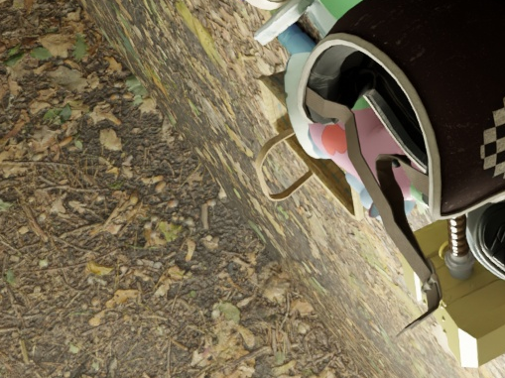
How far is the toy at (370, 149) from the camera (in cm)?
106.1
